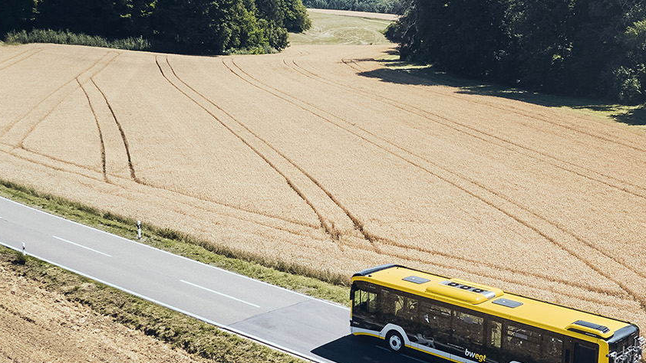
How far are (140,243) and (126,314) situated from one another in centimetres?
878

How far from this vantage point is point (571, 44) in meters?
74.7

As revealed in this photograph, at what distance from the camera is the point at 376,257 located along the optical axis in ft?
101

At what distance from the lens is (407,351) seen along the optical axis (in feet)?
71.0

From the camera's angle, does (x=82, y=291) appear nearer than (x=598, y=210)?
Yes

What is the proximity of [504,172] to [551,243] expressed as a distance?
1317 centimetres

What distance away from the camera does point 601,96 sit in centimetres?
7023

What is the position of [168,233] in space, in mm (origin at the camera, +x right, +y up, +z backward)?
(-7450, -2577, -34803)

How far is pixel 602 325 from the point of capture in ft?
57.2

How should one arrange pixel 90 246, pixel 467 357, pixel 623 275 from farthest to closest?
pixel 90 246 > pixel 623 275 > pixel 467 357

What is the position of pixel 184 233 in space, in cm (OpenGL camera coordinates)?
(-666, -257, -3464)

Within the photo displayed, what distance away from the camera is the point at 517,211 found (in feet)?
118

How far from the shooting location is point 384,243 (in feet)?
106

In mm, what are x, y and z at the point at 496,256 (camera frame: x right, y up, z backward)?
(7978, -3476, -29926)

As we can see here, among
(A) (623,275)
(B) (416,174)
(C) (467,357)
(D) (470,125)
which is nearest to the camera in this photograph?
(C) (467,357)

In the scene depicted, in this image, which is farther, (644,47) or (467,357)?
(644,47)

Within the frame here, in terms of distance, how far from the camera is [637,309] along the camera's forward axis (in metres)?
24.0

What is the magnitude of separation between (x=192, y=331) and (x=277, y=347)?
3133 mm

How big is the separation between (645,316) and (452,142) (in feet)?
98.6

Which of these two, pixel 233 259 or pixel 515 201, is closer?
pixel 233 259

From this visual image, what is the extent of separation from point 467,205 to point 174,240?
15753mm

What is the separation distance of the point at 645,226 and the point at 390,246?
13612 millimetres

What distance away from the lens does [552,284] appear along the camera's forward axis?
87.4 feet
